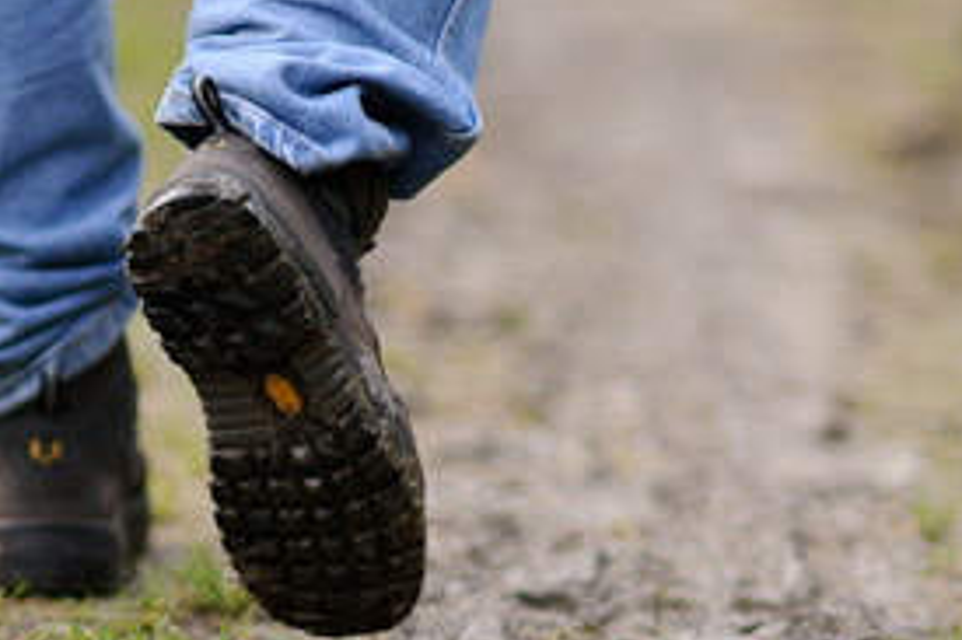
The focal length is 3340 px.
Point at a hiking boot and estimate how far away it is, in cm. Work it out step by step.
Pixel: (288, 379)
Edges: (211, 92), (358, 631)
Size in the image = sqrt((358 - 211)^2 + (631 - 92)^2) = 559 px
Real size ≈ 28.0 cm
Distance from the camera = focal length * real size / size in the image = 3340 * 28.0 / 559 = 167.3 cm
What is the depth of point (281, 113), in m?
1.657
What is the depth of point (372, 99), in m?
1.695
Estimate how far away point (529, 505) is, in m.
2.152
